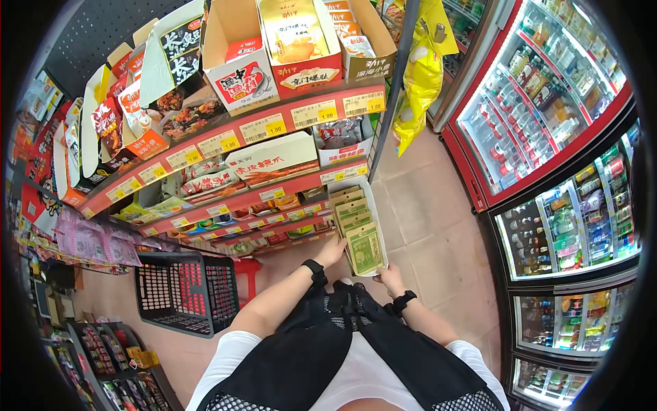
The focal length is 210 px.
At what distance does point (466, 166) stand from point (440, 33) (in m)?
1.488

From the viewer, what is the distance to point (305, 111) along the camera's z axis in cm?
26.5

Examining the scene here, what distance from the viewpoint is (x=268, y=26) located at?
0.750 ft

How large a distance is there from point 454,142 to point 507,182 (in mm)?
536

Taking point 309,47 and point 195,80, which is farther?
point 309,47

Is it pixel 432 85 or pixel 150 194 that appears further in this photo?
pixel 150 194

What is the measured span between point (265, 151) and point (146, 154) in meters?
0.215

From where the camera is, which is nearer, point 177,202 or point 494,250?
point 177,202

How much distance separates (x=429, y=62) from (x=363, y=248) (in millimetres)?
485

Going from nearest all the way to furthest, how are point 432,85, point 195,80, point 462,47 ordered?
1. point 195,80
2. point 432,85
3. point 462,47

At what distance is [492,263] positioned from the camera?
1153mm

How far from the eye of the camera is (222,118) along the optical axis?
244 millimetres

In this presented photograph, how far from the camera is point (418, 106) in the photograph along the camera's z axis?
0.829ft

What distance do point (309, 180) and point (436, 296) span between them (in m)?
1.280

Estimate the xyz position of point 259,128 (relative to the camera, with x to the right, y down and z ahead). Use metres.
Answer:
(-0.091, -0.085, 0.265)

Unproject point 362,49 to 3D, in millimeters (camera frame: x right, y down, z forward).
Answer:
(56, -220, 270)

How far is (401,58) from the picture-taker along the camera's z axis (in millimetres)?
219

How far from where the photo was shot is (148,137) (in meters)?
0.208

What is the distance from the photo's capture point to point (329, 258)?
1.517 feet

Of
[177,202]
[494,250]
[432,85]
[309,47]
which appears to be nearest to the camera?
[432,85]

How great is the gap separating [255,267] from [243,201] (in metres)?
0.905

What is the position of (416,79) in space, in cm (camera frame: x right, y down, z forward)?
(10.9, -13.7, 21.3)

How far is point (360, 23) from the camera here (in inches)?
10.40
